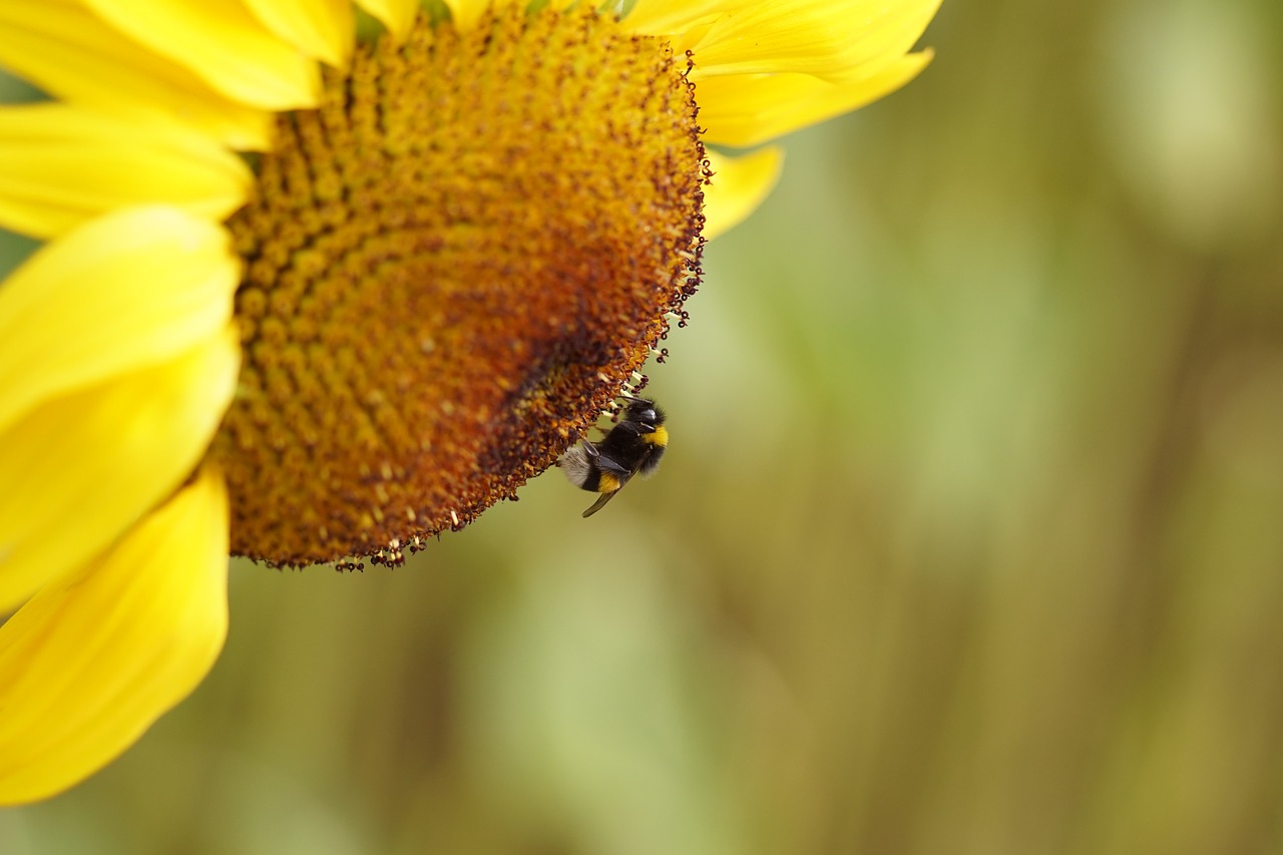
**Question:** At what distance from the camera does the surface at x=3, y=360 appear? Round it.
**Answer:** 0.23 m.

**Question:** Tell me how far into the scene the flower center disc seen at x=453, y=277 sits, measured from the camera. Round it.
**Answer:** 0.27 m.

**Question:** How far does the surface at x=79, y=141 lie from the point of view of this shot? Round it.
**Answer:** 0.24 m.

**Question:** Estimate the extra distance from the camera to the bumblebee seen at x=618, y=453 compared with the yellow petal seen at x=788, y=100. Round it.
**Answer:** 0.05 m.

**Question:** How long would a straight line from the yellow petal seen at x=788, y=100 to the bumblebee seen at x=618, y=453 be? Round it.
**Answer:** 0.08 m.

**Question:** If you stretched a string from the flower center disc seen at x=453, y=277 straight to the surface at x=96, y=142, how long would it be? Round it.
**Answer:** 0.05 m.

